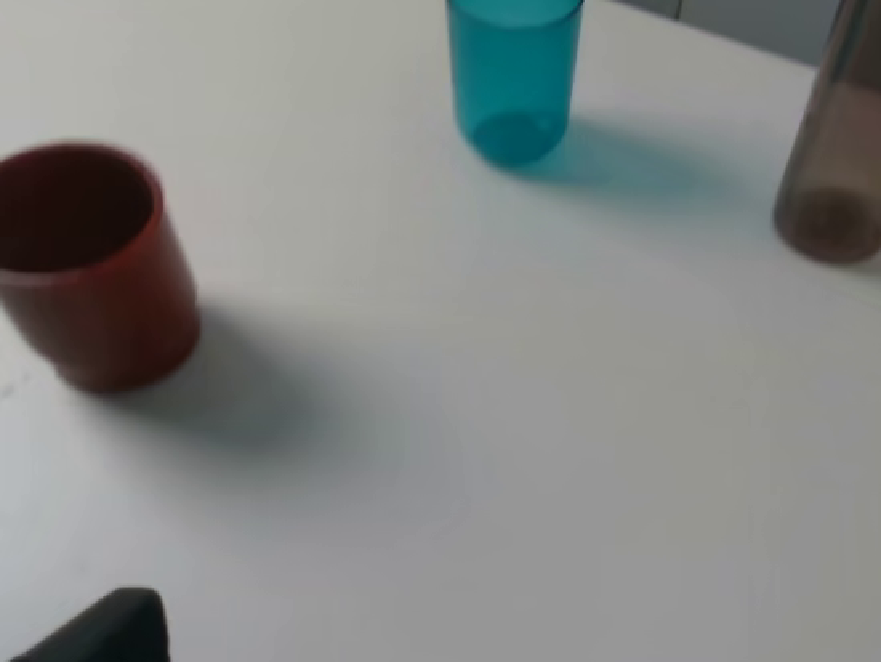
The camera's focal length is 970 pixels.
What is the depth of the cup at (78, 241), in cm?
40.0
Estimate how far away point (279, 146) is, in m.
0.54
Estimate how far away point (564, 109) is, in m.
0.53
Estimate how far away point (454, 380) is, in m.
0.45
